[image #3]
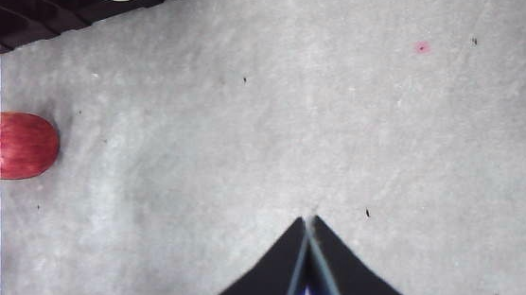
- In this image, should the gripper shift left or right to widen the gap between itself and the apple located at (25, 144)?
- right
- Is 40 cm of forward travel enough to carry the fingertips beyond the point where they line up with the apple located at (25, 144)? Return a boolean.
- true
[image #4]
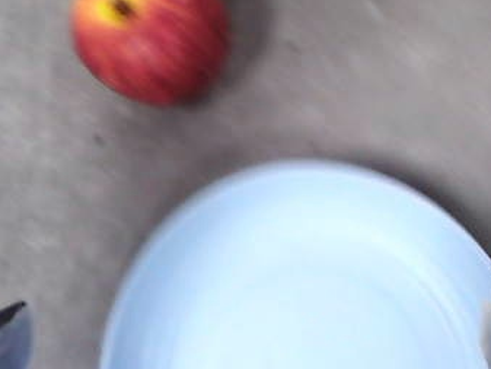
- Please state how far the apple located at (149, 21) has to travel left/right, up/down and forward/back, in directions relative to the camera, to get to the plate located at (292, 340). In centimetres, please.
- right by 6.5 cm, down by 14.8 cm, forward by 2.5 cm
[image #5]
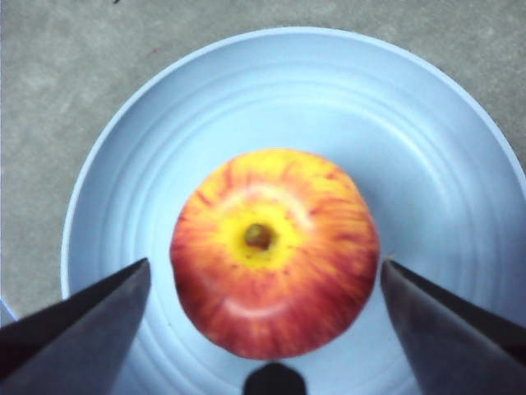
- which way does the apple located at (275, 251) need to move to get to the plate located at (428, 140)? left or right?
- right
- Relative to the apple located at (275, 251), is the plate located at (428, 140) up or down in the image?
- up
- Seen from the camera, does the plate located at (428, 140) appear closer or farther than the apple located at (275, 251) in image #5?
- farther
